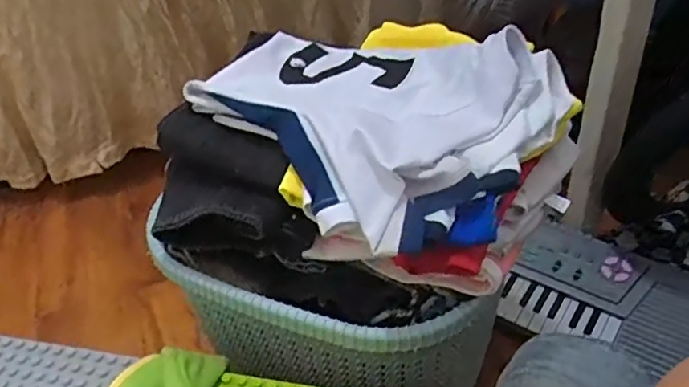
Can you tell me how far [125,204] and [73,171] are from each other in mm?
124

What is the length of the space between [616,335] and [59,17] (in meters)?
1.072

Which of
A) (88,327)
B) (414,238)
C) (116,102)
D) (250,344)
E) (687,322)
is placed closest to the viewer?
(414,238)

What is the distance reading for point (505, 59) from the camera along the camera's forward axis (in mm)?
568

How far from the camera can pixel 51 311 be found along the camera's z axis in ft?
3.520

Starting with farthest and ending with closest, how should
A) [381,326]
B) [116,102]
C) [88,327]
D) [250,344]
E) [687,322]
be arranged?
[116,102], [88,327], [687,322], [250,344], [381,326]

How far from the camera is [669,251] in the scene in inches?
38.47

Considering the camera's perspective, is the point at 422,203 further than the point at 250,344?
No

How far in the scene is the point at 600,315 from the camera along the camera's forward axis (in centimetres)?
91.8

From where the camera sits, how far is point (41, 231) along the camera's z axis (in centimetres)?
119.9

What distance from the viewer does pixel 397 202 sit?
1.652 ft

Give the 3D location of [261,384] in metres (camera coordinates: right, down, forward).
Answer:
(-0.080, 0.184, 0.579)

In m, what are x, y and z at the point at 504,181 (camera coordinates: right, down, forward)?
(0.134, -0.010, 0.502)

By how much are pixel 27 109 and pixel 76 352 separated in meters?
0.720

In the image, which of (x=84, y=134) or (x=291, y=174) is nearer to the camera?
(x=291, y=174)

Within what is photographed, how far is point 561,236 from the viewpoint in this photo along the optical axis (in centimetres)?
100.5

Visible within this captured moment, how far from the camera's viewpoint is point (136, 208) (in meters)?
1.280

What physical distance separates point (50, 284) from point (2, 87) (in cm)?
38.9

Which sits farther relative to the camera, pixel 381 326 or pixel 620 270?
pixel 620 270

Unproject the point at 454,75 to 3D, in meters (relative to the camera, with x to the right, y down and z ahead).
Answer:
(0.111, -0.120, 0.611)

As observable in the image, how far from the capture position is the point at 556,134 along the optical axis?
566 mm

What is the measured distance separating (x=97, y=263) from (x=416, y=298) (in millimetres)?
770

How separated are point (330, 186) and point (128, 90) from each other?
79.7 centimetres
